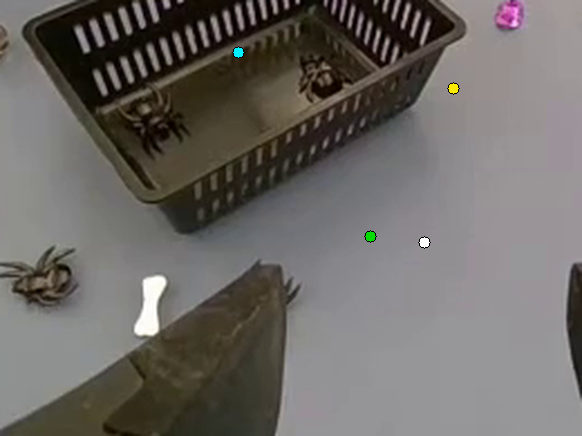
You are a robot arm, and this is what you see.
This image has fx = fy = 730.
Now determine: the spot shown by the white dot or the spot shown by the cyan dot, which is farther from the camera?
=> The spot shown by the cyan dot
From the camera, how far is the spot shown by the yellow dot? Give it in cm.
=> 35.5 cm
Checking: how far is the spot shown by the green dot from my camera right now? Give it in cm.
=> 31.1 cm
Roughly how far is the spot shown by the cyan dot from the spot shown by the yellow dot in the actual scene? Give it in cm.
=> 10.9 cm
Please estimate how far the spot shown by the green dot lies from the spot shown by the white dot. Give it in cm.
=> 2.3 cm
